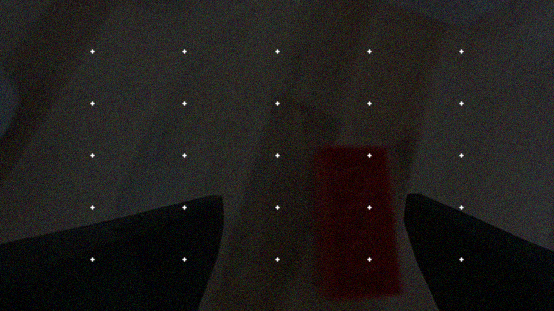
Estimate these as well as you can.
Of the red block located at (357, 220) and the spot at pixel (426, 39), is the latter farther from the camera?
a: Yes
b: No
a
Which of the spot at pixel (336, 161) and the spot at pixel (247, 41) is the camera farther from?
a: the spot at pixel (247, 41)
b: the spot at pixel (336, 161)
a
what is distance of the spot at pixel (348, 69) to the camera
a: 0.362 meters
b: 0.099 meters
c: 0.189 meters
c
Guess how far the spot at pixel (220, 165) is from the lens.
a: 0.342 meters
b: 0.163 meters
b
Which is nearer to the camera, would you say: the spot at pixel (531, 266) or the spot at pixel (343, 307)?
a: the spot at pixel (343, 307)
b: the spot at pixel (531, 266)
b
